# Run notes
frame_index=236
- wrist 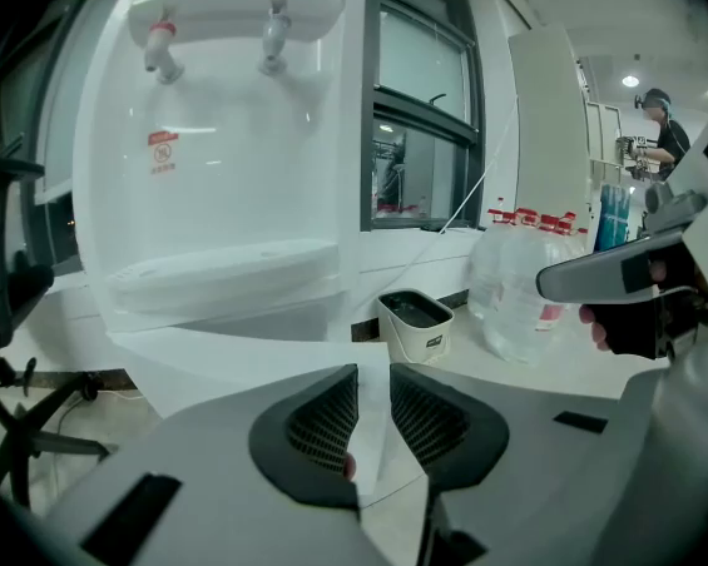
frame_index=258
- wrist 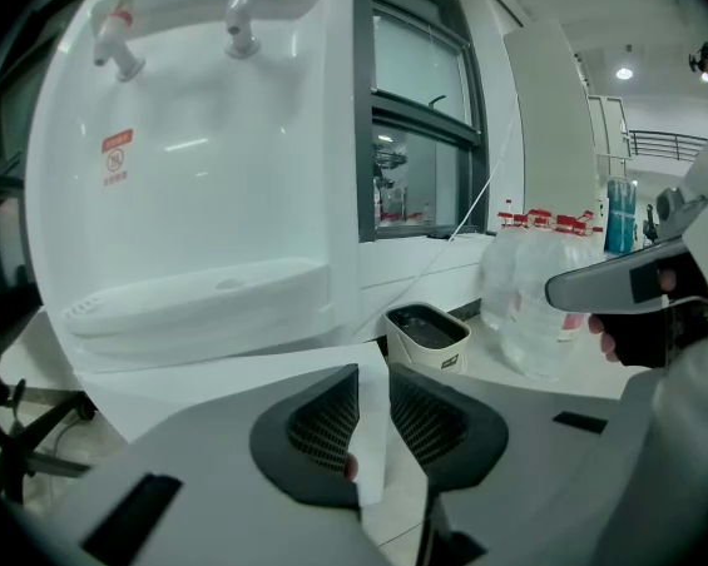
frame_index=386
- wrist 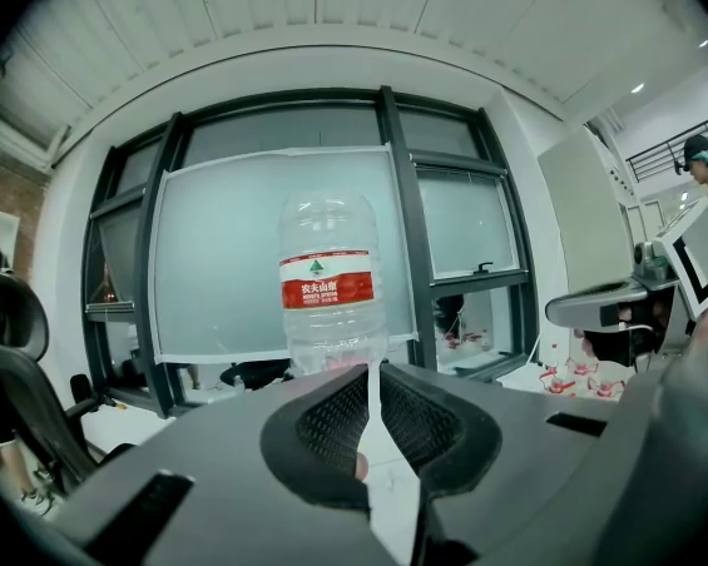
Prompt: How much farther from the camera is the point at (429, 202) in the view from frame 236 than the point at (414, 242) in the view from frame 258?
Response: 38.1 centimeters

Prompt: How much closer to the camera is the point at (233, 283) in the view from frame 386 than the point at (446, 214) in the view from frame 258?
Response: 27.5 centimeters

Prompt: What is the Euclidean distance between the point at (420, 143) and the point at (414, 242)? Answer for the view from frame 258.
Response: 69.1 centimeters

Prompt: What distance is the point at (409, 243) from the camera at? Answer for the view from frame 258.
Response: 78.4 centimeters

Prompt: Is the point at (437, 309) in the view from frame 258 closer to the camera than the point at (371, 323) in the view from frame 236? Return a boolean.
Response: True

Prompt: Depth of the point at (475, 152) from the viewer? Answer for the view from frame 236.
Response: 99.5 centimeters

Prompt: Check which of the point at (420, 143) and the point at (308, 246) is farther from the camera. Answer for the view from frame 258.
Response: The point at (420, 143)

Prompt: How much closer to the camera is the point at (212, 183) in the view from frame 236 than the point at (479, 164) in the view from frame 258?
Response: 84.3 centimeters

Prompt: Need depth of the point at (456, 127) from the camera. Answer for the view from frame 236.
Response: 85.1 centimeters

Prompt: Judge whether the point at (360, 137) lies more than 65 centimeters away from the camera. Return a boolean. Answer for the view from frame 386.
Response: True

